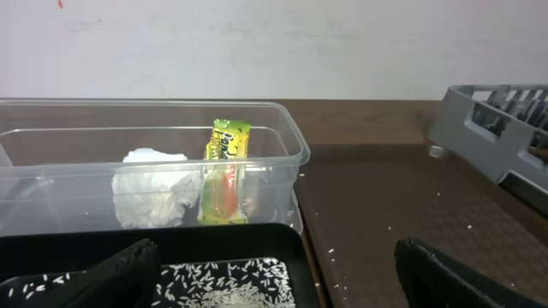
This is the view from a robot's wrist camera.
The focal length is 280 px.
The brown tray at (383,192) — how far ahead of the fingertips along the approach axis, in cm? 24.6 centimeters
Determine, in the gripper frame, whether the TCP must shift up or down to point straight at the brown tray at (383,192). down
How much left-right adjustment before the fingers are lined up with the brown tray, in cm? right by 14.6 centimeters
